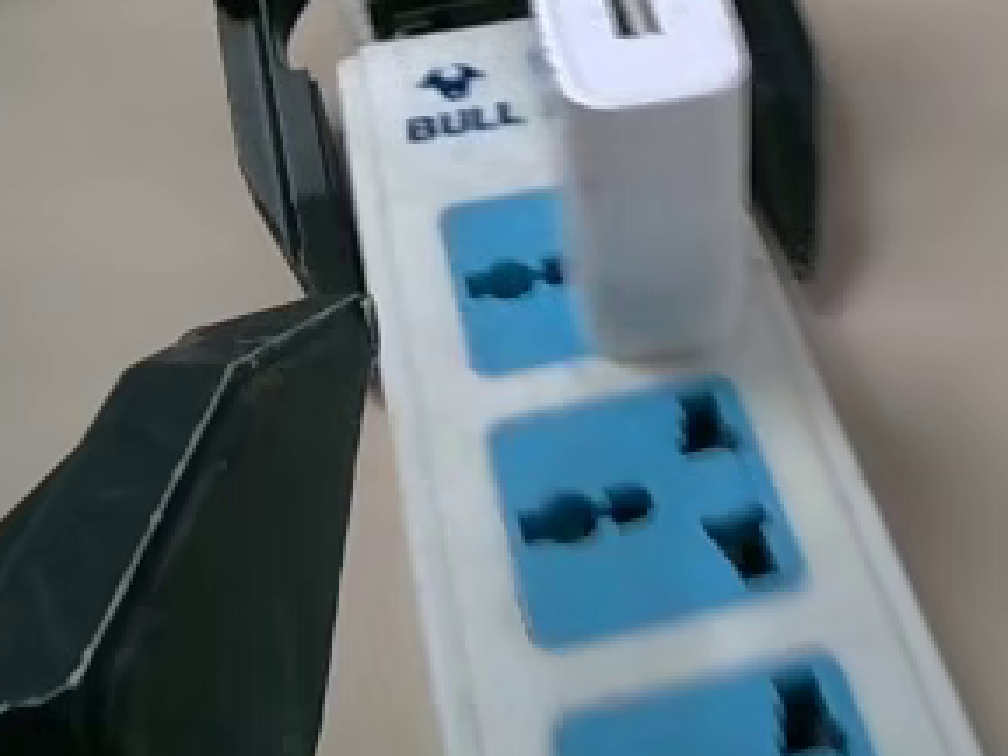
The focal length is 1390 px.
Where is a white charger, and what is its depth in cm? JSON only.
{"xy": [642, 40], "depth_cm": 17.5}
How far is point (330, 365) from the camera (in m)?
0.09
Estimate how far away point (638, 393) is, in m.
0.19
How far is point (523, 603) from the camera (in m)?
0.17
